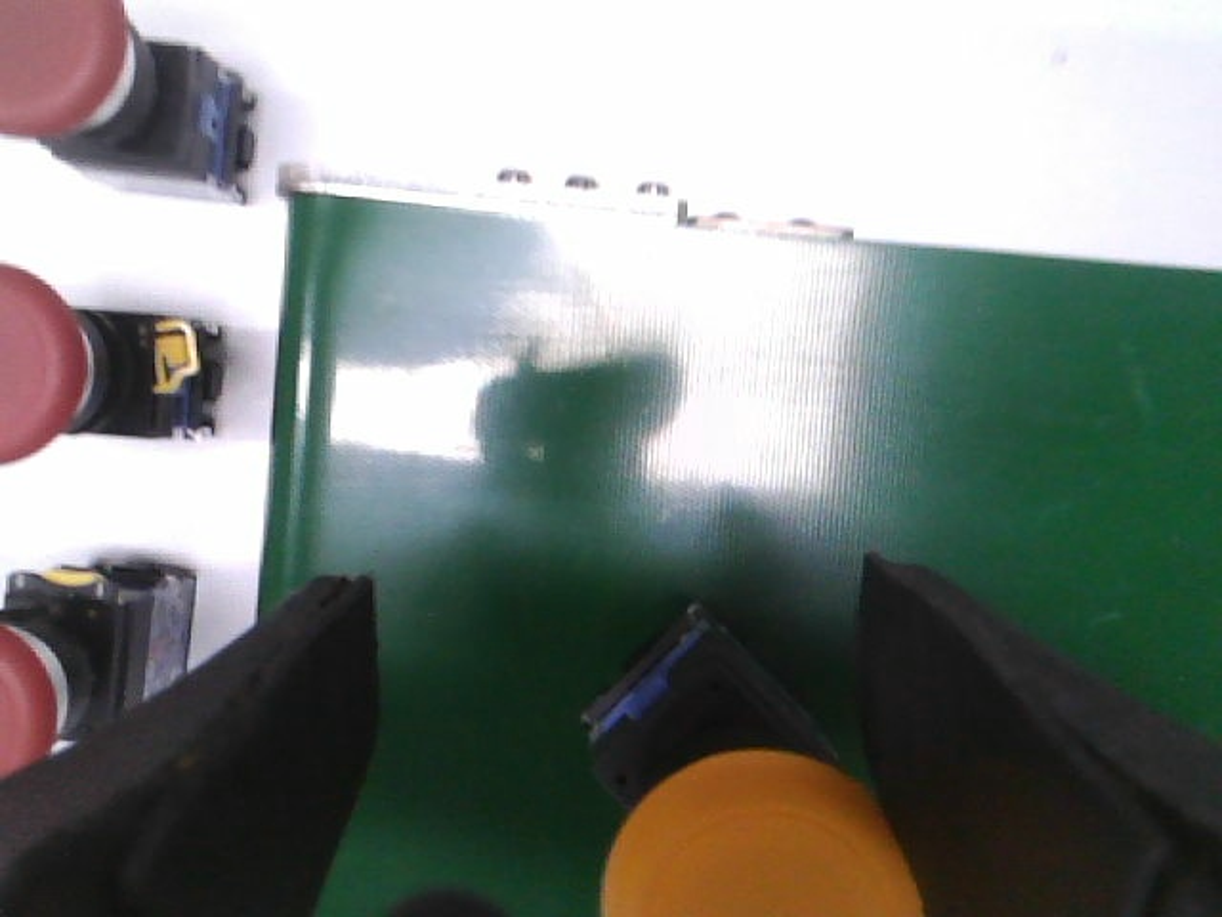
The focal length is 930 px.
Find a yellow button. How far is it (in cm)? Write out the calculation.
Location: (749, 831)
Edge pixels: (619, 833), (890, 833)
Size in the image = 890 − 619 = 271 px
Real size ≈ 2.9 cm
Depth = focal length × real size / size in the image = 930 × 2.9 / 271 = 10.0 cm
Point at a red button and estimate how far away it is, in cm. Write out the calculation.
Location: (44, 362)
Edge pixels: (43, 283), (43, 446)
Size in the image = 446 − 283 = 163 px
Real size ≈ 3.1 cm
Depth = focal length × real size / size in the image = 930 × 3.1 / 163 = 17.7 cm
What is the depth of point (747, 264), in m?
0.182
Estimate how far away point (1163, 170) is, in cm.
25.4
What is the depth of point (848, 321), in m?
0.183
